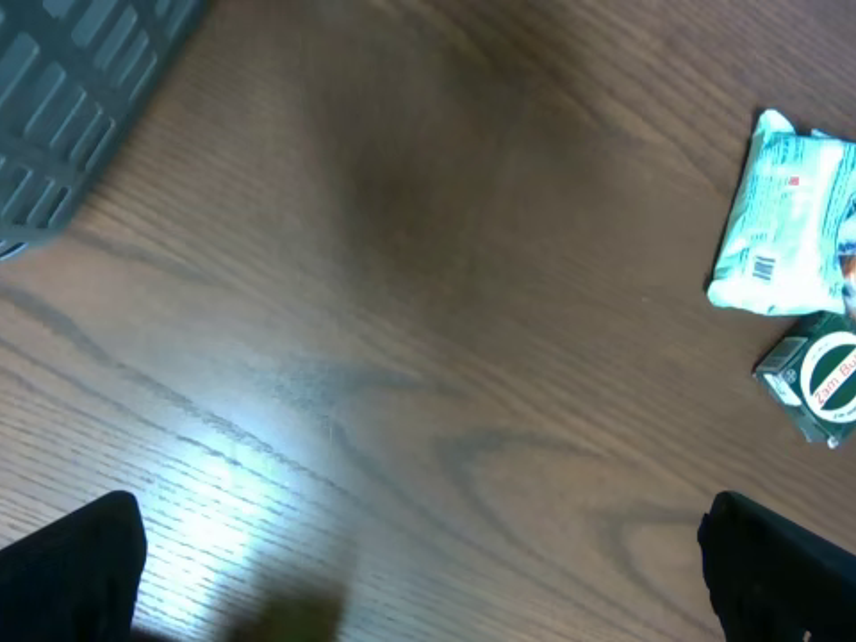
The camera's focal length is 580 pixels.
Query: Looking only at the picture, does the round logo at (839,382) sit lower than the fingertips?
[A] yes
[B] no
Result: [B]
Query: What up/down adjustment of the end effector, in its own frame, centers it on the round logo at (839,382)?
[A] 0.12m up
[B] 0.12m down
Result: [B]
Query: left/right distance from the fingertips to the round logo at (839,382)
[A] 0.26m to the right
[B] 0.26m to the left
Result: [A]
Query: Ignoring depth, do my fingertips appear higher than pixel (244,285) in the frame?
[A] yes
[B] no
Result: [B]
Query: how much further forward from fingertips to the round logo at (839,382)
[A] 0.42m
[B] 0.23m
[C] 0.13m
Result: [B]
